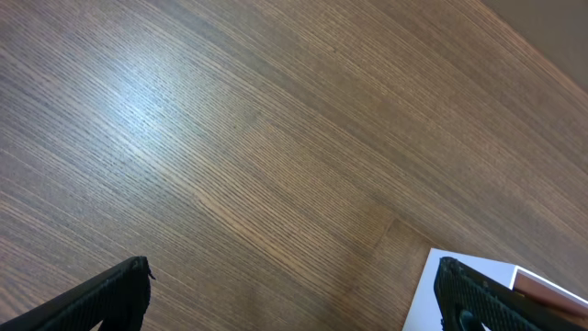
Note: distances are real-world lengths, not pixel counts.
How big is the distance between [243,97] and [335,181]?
118 millimetres

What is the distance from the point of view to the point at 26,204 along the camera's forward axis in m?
0.23

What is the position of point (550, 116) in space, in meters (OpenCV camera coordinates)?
(0.307, -0.060, 0.354)

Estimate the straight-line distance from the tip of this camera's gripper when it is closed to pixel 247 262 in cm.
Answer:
17.2

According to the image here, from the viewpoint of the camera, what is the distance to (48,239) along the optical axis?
0.745 feet

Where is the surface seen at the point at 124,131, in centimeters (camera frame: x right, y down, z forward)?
(-14.4, -3.0, 25.1)

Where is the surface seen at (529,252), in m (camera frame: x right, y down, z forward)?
(0.254, 0.093, 0.318)

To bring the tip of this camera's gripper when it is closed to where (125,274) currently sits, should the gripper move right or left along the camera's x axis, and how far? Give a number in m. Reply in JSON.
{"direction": "left", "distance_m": 0.046}

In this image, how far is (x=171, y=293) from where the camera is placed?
24.0cm

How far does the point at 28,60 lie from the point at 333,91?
0.26m

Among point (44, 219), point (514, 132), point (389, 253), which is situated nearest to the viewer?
point (44, 219)

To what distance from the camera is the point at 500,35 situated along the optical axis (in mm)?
356

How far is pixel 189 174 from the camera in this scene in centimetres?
25.7

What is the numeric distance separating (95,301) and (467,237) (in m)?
0.33

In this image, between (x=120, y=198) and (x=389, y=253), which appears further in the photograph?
(x=389, y=253)

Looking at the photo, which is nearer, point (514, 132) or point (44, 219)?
point (44, 219)

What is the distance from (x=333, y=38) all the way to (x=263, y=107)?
10.7 cm

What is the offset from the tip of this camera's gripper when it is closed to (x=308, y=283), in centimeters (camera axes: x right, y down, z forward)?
(1.3, 7.0, 16.8)

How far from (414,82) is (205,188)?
0.24 metres

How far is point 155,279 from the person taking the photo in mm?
239

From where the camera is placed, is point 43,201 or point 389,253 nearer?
point 43,201

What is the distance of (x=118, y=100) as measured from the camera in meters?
0.25

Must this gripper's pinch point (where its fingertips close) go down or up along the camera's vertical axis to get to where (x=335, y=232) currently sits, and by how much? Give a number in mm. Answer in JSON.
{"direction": "down", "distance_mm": 27}

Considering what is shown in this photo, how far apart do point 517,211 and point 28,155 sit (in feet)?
1.53

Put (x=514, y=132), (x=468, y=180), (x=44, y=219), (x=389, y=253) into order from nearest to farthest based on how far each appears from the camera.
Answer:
(x=44, y=219)
(x=389, y=253)
(x=468, y=180)
(x=514, y=132)

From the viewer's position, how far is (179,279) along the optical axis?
0.796ft

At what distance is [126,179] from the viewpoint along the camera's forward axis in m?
0.24
